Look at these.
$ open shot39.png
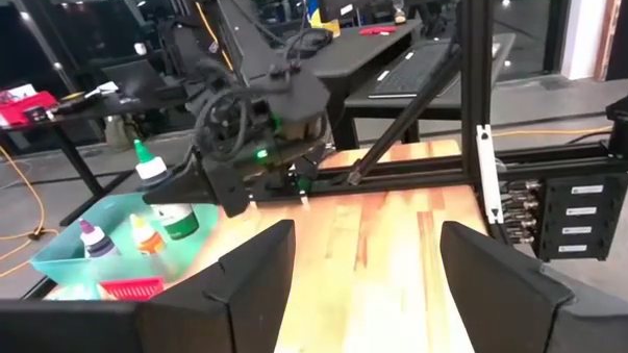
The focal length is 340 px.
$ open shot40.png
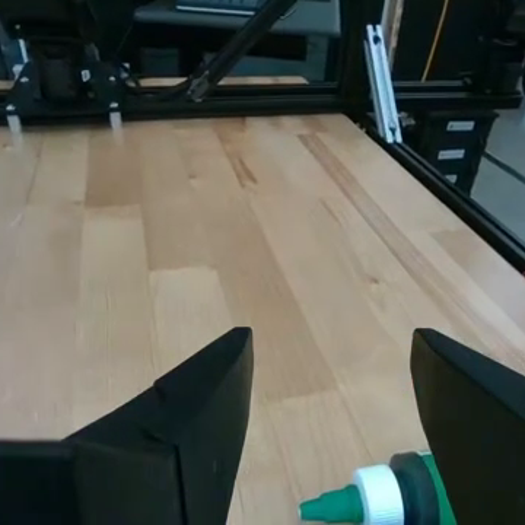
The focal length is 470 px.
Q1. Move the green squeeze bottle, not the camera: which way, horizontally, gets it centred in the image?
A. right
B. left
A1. B

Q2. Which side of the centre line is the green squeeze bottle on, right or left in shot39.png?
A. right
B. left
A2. B

